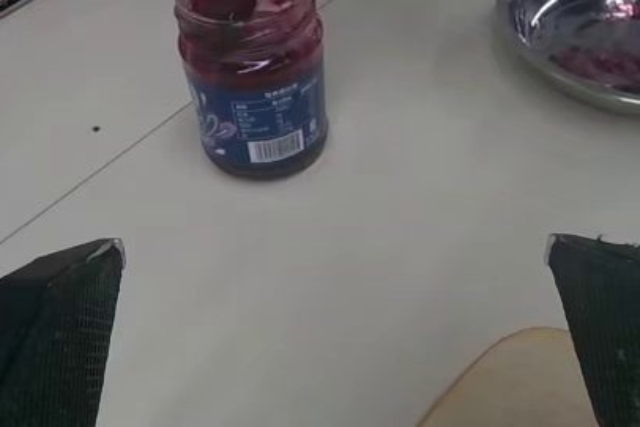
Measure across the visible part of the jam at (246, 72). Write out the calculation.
Real size ≈ 5.3 cm
Endpoints: (189, 84), (322, 57)
Size in the image = sqrt((322 - 189)^2 + (84 - 57)^2) = 136 px
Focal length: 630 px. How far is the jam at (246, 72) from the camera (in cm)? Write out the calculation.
Depth = focal length * real size / size in the image = 630 * 5.3 / 136 = 24.6 cm
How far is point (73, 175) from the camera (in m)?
0.289
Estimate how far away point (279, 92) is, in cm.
23.9
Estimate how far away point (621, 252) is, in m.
0.084
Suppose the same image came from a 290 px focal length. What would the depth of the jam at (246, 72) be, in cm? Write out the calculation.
Depth = focal length * real size / size in the image = 290 * 5.3 / 136 = 11.3 cm
